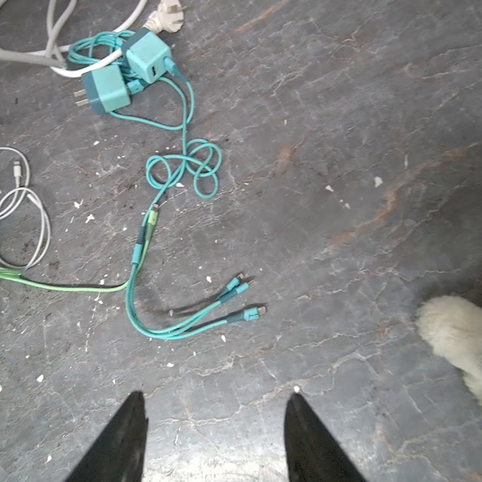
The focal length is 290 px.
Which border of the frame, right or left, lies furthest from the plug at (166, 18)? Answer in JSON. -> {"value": "right"}
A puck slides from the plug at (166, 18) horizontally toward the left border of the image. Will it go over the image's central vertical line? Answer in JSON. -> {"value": "no"}
